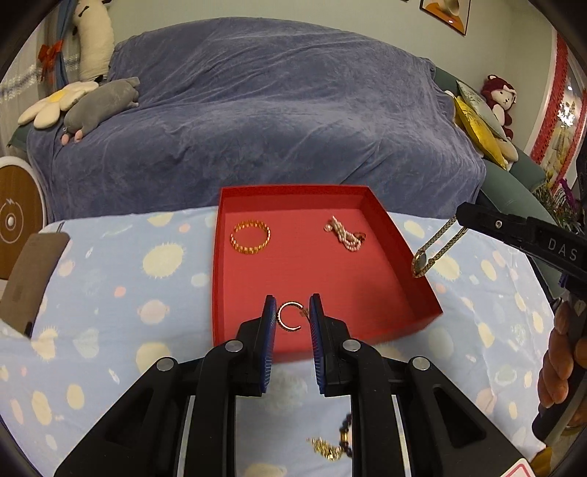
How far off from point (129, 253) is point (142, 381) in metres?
0.294

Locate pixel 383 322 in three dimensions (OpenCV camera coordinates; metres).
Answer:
(0.109, 0.093, 0.254)

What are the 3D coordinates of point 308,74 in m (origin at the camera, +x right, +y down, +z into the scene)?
(0.065, -0.820, 0.855)

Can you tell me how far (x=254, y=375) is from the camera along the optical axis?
65 millimetres

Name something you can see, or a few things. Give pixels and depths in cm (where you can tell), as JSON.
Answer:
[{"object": "red tray", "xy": [217, 264]}, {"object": "gold chain bracelet", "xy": [250, 237]}, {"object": "pale blue spotted cloth", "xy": [110, 294], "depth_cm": 22.2}, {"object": "small open gold ring", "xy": [290, 316]}]

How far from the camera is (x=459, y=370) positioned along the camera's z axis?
0.210 metres

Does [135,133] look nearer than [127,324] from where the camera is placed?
No

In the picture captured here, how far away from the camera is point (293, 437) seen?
15.9cm

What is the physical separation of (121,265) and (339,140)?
2.363ft

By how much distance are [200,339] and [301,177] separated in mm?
646

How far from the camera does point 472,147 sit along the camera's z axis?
0.896 meters

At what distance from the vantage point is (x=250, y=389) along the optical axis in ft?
0.203

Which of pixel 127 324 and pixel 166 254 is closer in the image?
pixel 127 324

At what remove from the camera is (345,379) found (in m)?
0.063

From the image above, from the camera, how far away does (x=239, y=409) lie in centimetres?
17.2

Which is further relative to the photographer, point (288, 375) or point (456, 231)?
point (456, 231)

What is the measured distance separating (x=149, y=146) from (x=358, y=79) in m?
1.027

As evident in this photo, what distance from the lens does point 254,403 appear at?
0.587 ft
